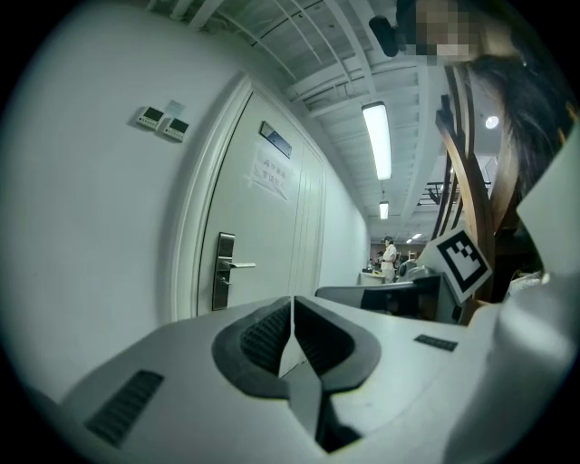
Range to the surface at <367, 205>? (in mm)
About 3210mm.
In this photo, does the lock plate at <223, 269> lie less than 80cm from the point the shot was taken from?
yes
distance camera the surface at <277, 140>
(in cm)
77.5cm.
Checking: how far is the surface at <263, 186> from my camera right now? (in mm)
It's 698mm away.
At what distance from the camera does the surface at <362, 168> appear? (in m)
Around 1.978m.
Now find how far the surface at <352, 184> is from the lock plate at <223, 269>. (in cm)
Approximately 248.8cm.
